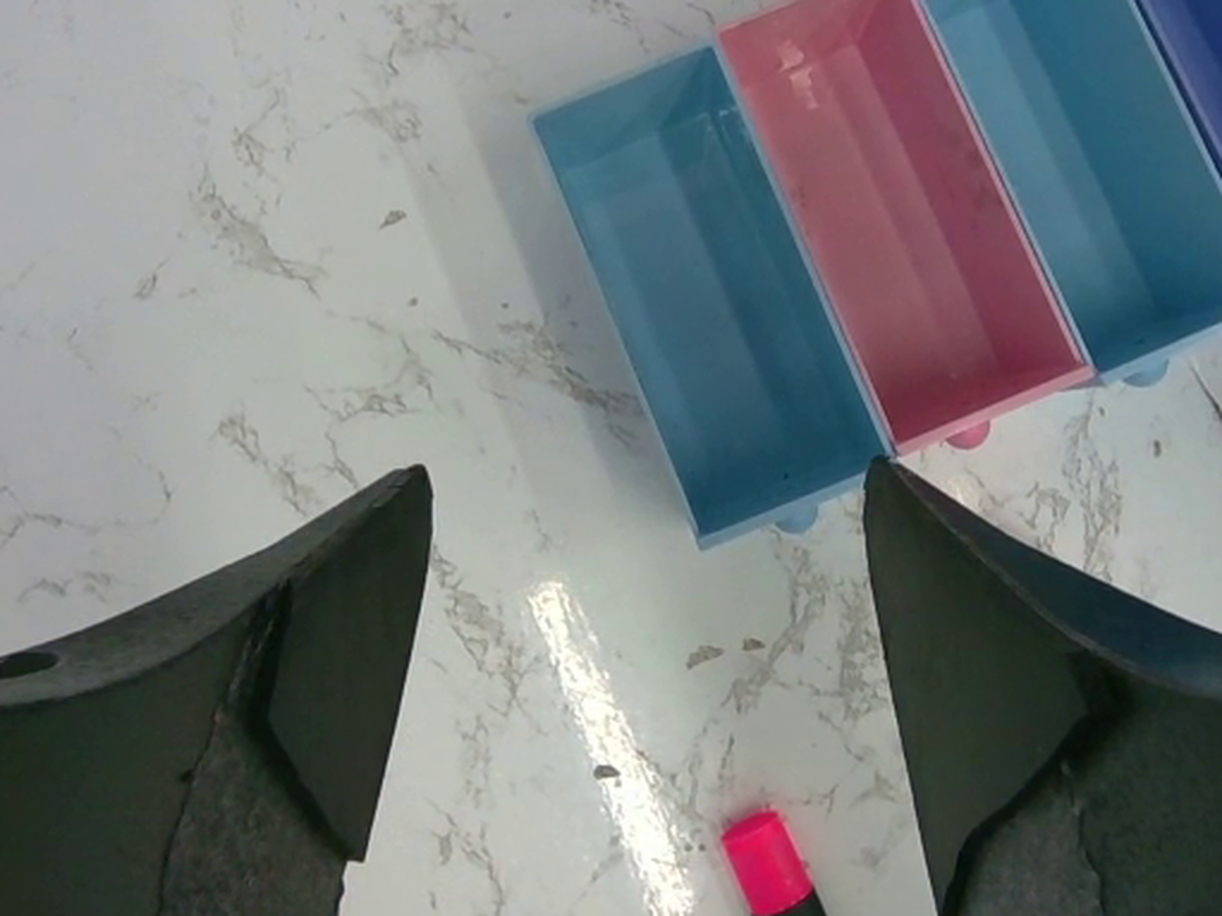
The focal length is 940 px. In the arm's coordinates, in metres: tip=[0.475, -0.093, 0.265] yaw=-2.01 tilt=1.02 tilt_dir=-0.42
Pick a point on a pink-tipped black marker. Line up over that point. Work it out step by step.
Pink-tipped black marker: at (761, 847)
Spot straight below the gripper: (671, 493)
Gap right in the picture: about 0.036 m
Gap up in the picture: about -0.139 m
Picture right, in the arm's axes = (cos(yaw), sin(yaw)) = (cos(-2.01), sin(-2.01)) = (-0.425, -0.905)
Picture up, in the arm's axes = (-sin(yaw), cos(yaw)) = (0.905, -0.425)
Move = gap right * picture right + gap up * picture up = 0.036 * (-0.425, -0.905) + (-0.139) * (0.905, -0.425) = (-0.141, 0.026) m
New position = tip + move = (0.475, -0.093) + (-0.141, 0.026) = (0.334, -0.067) m
Length of the move = sqrt((-0.141)^2 + 0.026^2) = 0.143 m
Lined up before the move (within 0.02 m)? 0.143 >= 0.02, so no
